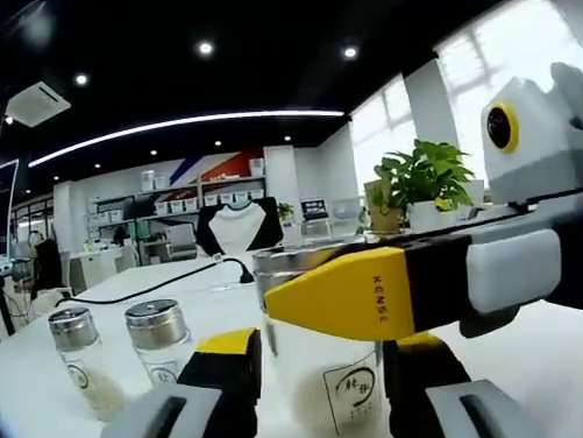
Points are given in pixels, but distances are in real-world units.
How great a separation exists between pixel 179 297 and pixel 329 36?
3.11 meters

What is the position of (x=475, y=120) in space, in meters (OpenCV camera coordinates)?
(1.801, -1.018, 1.798)

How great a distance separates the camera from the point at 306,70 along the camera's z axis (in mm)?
3109

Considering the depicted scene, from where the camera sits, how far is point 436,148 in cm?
72.5

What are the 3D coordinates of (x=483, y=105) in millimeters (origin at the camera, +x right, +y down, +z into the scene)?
(1830, -1149, 1656)

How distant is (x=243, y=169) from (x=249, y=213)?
432.4cm

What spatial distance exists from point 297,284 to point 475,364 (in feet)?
0.60

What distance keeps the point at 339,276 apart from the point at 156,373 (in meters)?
0.15

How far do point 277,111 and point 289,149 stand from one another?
5.970ft

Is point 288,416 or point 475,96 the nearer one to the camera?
point 288,416

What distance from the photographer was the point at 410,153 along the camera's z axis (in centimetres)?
288.5

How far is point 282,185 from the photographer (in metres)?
5.35

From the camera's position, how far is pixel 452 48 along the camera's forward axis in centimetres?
178.7

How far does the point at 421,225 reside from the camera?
2.537 ft

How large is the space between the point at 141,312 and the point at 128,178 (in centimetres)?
591.6

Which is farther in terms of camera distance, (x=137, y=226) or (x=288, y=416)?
(x=137, y=226)

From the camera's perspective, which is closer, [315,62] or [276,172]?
[315,62]

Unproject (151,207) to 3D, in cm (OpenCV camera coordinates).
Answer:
(-218.3, -17.7, 336.6)

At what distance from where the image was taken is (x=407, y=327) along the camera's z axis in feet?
0.19

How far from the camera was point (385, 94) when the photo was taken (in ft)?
10.37

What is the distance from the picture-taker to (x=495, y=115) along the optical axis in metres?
0.09

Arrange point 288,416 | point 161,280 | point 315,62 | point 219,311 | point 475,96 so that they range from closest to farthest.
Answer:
1. point 288,416
2. point 219,311
3. point 161,280
4. point 475,96
5. point 315,62

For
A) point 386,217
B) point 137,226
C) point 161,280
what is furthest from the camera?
point 137,226
